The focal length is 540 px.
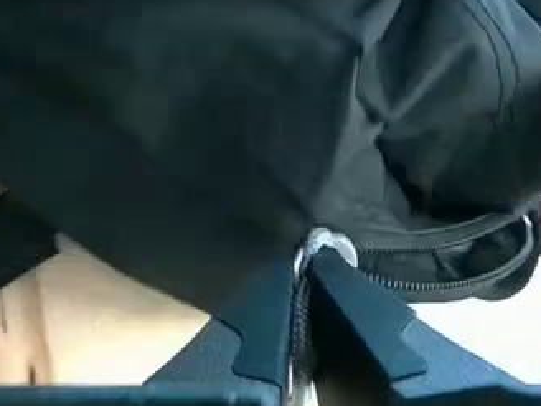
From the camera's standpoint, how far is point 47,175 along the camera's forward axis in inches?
6.21

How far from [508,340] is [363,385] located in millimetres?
230

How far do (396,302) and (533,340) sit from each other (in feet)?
0.773

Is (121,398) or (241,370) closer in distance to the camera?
(121,398)

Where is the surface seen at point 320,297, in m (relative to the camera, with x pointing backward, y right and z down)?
(-0.085, 0.008, 0.015)

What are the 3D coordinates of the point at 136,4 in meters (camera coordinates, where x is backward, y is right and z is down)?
(-0.150, -0.039, -0.057)

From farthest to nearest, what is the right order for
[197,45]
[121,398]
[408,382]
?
[197,45] > [408,382] > [121,398]

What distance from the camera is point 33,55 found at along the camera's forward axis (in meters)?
0.151

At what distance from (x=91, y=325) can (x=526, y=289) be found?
0.223m

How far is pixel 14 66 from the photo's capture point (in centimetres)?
15.3

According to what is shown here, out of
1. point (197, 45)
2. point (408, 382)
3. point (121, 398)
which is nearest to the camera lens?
point (121, 398)

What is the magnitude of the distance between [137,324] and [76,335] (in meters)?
0.020

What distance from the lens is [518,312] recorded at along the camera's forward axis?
0.277 metres

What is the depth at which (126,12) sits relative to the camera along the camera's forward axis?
150 mm

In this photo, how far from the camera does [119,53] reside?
148 millimetres

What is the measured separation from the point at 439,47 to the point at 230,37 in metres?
0.060

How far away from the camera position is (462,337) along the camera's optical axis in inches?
9.97

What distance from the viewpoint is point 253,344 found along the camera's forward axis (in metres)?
0.066

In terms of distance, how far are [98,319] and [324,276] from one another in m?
0.109

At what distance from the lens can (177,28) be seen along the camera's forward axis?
14.9 cm

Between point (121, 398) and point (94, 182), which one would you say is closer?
point (121, 398)

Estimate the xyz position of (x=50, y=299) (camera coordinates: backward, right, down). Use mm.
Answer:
(-167, -70, 30)

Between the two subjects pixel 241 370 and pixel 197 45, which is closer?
pixel 241 370
